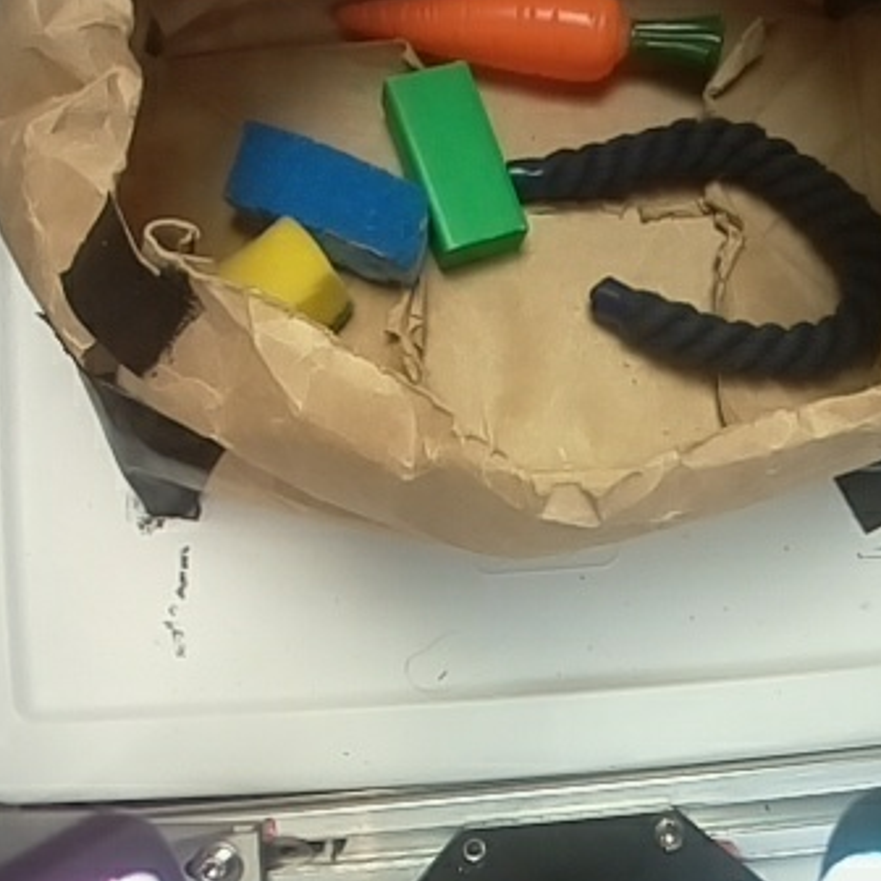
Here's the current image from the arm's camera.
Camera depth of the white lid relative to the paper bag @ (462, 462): farther.
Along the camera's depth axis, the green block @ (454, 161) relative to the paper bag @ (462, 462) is farther.
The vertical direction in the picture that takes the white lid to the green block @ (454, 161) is up.
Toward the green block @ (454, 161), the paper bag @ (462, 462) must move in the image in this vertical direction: up.
